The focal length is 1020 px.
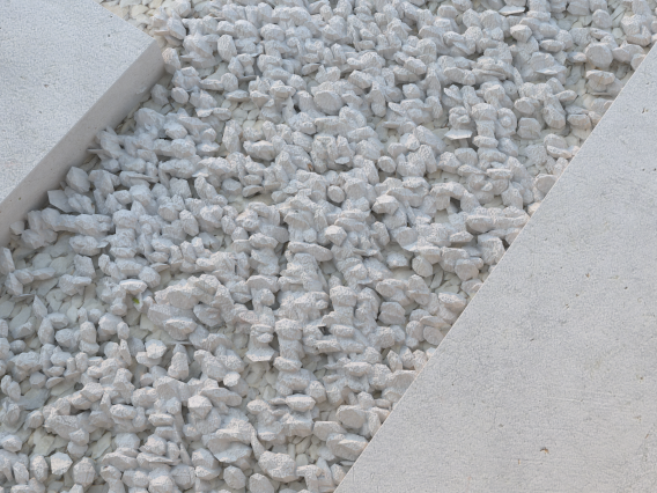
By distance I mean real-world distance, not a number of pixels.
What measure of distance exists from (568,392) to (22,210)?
1.11 meters

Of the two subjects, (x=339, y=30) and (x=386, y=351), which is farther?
(x=339, y=30)

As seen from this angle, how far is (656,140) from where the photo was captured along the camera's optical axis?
2.02m

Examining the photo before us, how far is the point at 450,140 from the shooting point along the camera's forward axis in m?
2.11

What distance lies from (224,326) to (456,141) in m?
0.61

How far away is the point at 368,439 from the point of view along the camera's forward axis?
187cm

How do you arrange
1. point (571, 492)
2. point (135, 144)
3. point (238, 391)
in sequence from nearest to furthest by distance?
point (571, 492), point (238, 391), point (135, 144)

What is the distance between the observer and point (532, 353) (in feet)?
6.09

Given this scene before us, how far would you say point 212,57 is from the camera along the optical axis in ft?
7.28

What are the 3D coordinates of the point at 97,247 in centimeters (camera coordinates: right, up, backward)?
(-45, 0, -203)

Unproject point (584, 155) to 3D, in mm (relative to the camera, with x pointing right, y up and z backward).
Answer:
(513, 182, -2016)

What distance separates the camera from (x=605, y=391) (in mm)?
1815

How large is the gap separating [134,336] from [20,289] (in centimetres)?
24

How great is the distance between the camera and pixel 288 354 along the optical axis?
1.91m

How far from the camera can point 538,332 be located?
1.87m

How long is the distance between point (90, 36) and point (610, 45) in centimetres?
108

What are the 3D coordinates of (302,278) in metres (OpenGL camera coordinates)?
(-0.05, -0.06, -1.97)

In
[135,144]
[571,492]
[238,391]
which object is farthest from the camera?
[135,144]

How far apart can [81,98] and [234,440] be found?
0.75m

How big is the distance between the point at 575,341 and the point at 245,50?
927mm

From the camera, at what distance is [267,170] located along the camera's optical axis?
81.5 inches

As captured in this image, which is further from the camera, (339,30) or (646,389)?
(339,30)
